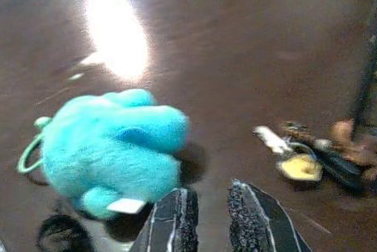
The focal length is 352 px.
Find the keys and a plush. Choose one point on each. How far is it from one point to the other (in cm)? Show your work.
Keys: at (310, 157), depth ≈ 20.2 cm
Plush: at (114, 151), depth ≈ 19.7 cm
Gap across the image ≈ 11.2 cm
Depth gap = 20.2 - 19.7 = 0.5 cm
Straight-line distance = √(gap across the image² + depth gap²) = √(11.2² + 0.5²) = 11.2 cm
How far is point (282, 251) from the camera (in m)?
0.076
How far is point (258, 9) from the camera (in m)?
0.316
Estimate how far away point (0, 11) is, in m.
0.441
